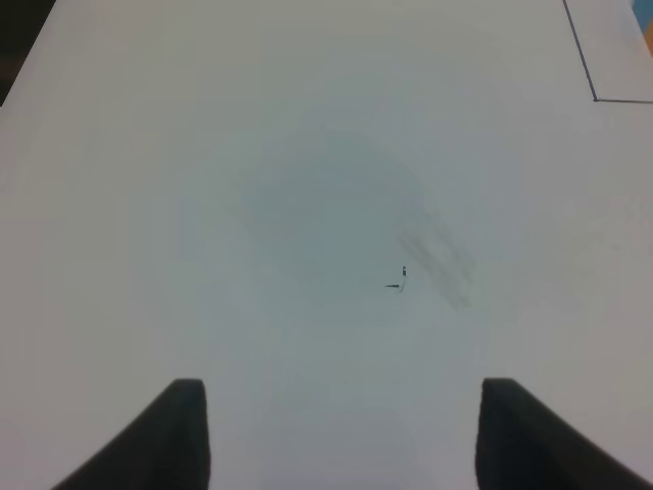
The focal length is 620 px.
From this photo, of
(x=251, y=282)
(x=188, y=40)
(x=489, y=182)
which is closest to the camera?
(x=251, y=282)

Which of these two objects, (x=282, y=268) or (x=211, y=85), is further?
(x=211, y=85)

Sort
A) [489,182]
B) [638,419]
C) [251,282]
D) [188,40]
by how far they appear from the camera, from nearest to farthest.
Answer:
[638,419] < [251,282] < [489,182] < [188,40]

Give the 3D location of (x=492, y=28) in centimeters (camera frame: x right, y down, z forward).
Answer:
(16.4, -20.9, 61.7)

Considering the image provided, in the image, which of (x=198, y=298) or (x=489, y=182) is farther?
(x=489, y=182)

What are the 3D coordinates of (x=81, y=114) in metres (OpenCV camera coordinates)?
(-0.204, -0.105, 0.523)

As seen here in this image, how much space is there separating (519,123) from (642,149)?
99 mm

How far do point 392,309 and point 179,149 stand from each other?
22.0 centimetres

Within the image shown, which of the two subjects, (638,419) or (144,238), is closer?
(638,419)

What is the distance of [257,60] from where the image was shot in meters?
0.572

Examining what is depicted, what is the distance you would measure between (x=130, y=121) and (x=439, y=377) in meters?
0.325

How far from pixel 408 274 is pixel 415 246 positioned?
0.025 m

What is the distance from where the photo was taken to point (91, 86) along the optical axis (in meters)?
0.546

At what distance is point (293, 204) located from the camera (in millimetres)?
470

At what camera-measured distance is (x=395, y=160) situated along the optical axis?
501mm

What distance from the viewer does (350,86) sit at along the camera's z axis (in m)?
0.557

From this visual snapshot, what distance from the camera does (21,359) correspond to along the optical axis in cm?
39.2

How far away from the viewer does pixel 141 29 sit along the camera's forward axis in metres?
0.597

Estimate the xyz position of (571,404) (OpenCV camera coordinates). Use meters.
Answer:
(0.148, 0.098, 0.376)

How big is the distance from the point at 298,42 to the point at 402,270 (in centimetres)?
27.3

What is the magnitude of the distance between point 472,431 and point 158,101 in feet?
1.203

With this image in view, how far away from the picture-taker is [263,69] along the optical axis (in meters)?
0.566

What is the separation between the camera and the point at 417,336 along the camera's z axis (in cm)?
40.3
